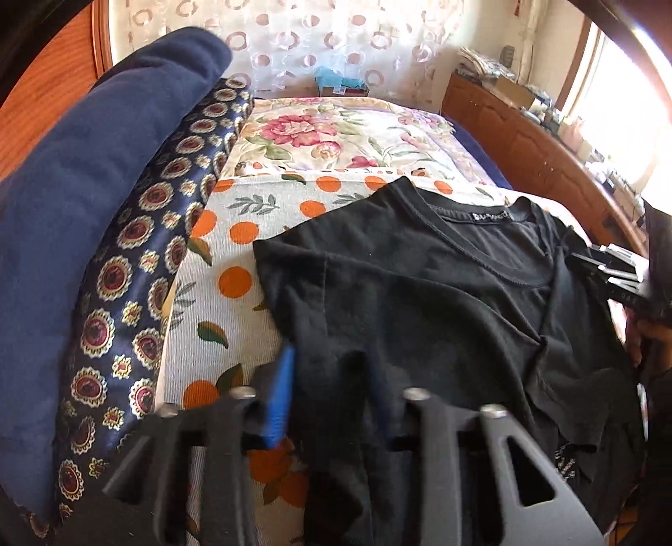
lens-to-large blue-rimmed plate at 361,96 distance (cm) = not in the image
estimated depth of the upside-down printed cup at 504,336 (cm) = can't see any upside-down printed cup
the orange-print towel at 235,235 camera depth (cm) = 15.8
